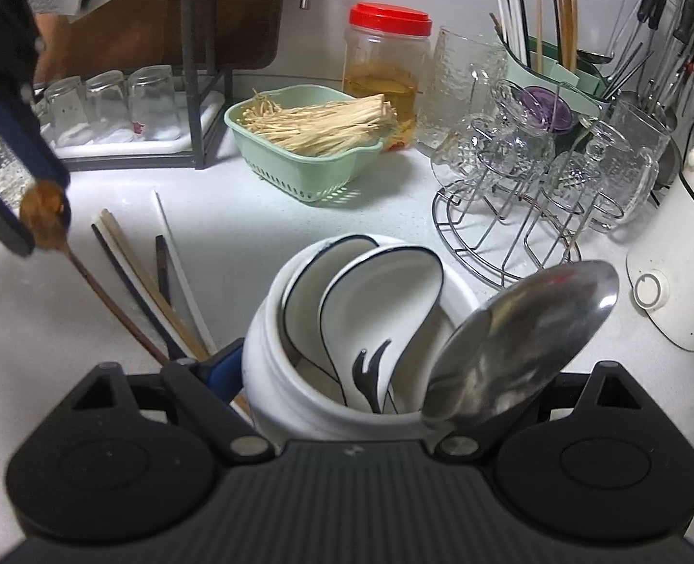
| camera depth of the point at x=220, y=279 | 25 centimetres. |
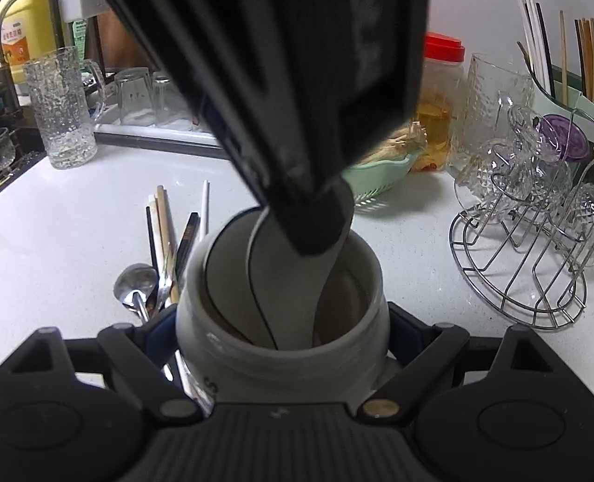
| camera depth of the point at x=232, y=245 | 10 centimetres. |
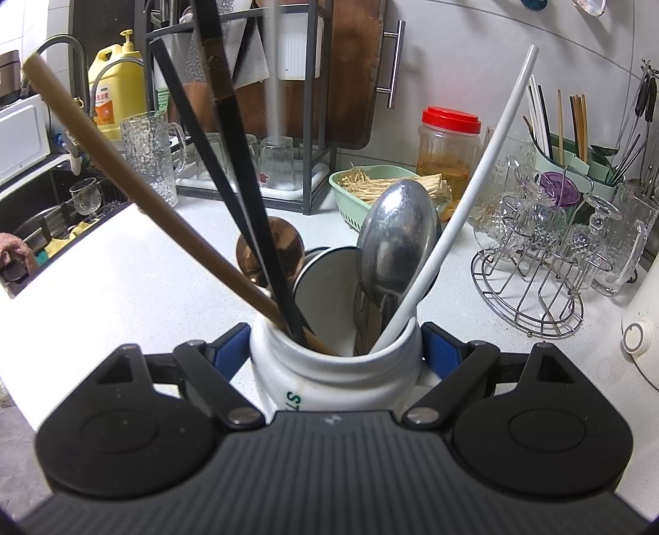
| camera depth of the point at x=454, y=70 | 40 centimetres. |
